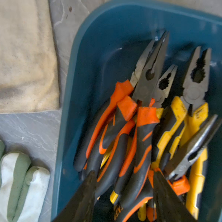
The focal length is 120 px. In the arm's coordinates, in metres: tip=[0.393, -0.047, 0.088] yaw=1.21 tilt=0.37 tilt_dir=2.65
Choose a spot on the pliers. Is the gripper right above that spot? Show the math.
Pliers: at (144, 134)
Going straight down, the gripper lands at: (121, 158)
Offset right in the image: about 0.021 m
Offset up in the image: about 0.025 m
Image right, in the arm's axes = (cos(yaw), sin(yaw)) = (cos(1.21), sin(1.21)) = (0.353, 0.936)
Image up, in the arm's axes = (-sin(yaw), cos(yaw)) = (-0.936, 0.353)
Move = offset right * image right + offset up * image up = 0.021 * (0.353, 0.936) + 0.025 * (-0.936, 0.353) = (-0.016, 0.028) m
Target = tip + move = (0.393, -0.047) + (-0.016, 0.028) = (0.377, -0.019) m
Distance to move = sqrt((-0.016)^2 + 0.028^2) = 0.032 m
Lined up (within 0.02 m)? 0.032 >= 0.02, so no
